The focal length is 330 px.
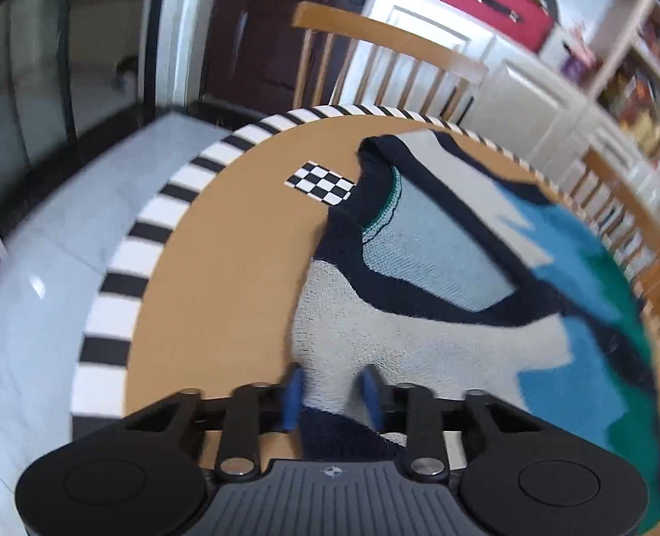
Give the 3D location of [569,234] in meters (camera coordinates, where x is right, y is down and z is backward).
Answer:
(0.403, -0.066, -0.442)

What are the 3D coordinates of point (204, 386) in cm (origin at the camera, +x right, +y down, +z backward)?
(-7.1, 6.5, -16.4)

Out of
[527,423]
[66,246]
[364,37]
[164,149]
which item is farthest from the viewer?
[164,149]

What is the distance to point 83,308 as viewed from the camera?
0.921 m

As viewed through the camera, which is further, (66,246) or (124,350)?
(66,246)

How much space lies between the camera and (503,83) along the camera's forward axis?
3.168 ft

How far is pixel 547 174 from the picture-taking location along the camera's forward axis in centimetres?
109.6

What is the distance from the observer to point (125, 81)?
1847 mm

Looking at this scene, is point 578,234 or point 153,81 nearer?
point 578,234

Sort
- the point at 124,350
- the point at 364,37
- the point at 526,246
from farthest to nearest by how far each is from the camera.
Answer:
the point at 364,37 > the point at 526,246 > the point at 124,350

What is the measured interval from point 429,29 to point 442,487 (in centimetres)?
136.0

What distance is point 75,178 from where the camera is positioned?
1279 mm

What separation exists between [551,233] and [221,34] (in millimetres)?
2303

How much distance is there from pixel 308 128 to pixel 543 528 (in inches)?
15.78

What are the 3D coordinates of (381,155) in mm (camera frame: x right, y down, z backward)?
(60, -134, -368)

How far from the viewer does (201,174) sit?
0.264m

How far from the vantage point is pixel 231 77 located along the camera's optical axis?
1.934 m

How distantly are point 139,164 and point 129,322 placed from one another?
169.6cm

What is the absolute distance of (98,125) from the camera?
1.517 meters

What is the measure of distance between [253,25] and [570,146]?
75.10 inches

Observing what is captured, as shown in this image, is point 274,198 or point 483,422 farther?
point 274,198

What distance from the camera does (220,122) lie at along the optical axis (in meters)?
1.909

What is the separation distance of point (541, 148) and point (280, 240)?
1283 mm
